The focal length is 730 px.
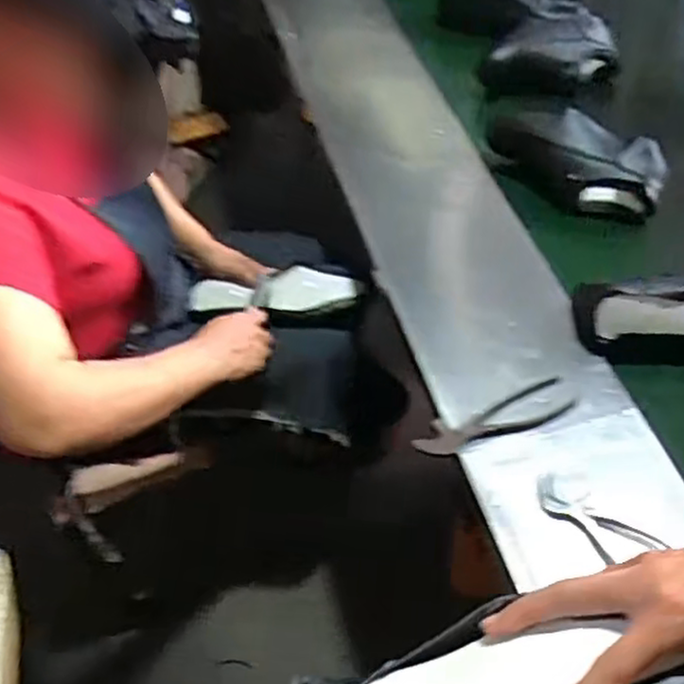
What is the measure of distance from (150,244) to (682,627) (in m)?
0.900

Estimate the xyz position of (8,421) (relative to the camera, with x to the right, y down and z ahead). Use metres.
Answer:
(-0.340, 0.091, 0.817)

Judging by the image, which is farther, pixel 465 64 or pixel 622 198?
pixel 465 64

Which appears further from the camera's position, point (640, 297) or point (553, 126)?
point (553, 126)

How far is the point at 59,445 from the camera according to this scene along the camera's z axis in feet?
2.663

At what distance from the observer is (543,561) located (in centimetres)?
71.0

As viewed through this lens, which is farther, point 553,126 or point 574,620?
point 553,126

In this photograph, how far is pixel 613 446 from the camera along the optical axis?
78.7 cm

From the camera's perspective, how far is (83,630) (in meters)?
1.397

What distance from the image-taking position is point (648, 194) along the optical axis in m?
1.110

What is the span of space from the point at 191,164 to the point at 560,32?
4.292 ft

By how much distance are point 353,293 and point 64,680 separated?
887 millimetres

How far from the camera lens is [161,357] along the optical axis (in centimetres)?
92.4

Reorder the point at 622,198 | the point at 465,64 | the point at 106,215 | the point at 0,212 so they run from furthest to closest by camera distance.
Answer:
the point at 465,64 → the point at 622,198 → the point at 106,215 → the point at 0,212

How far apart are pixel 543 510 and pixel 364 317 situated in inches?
20.80

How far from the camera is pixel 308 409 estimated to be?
1.230 m

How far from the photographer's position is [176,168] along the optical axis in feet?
7.784

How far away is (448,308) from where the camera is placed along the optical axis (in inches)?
37.88

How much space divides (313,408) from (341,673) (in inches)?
20.36

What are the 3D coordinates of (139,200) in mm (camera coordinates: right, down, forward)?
(-255, -173, 1054)

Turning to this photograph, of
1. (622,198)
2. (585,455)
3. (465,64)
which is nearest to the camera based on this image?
(585,455)

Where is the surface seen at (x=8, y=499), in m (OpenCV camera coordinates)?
(-0.652, 0.327, 1.531)

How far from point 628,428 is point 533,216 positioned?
46.9cm
